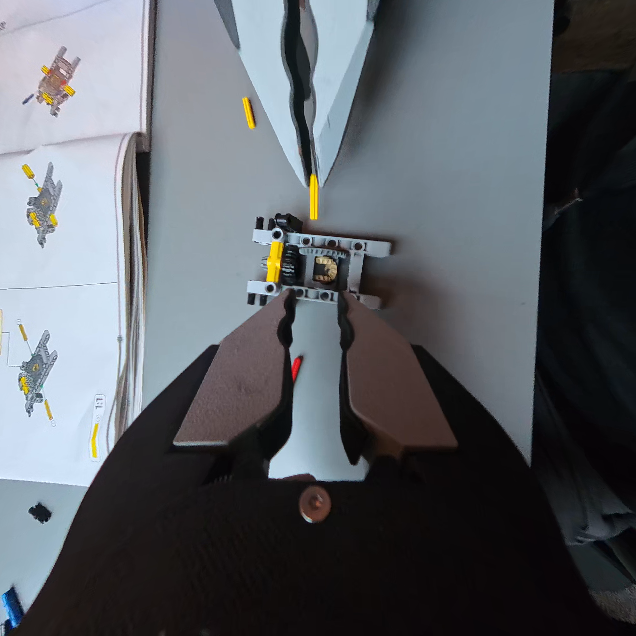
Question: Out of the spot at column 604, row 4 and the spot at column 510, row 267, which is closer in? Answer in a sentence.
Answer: In the comparison between the spot at column 604, row 4 and the spot at column 510, row 267, the closer to the camera is the spot at column 510, row 267.

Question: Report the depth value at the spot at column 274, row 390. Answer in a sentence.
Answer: In camera coordinates, the spot at column 274, row 390 has a depth of 7.8 cm.

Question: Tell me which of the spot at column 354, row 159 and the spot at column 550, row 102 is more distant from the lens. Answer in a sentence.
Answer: When the spot at column 354, row 159 and the spot at column 550, row 102 are compared by camera distance, the farther is the spot at column 550, row 102.

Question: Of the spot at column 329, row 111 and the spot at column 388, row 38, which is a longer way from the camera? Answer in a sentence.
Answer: Of the spot at column 329, row 111 and the spot at column 388, row 38, the more remote from the camera is the spot at column 388, row 38.

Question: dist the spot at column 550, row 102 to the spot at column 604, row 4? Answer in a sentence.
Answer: The distance separating the spot at column 550, row 102 and the spot at column 604, row 4 is roughly 107.0 cm.

